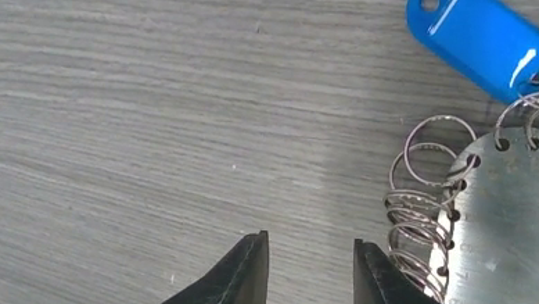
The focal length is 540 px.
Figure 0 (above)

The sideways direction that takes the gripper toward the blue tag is right.
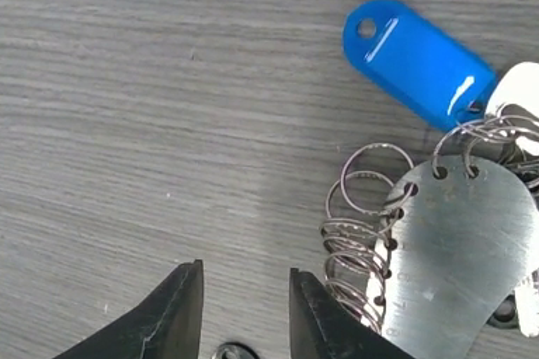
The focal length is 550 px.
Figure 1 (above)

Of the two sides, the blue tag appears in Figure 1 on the right.
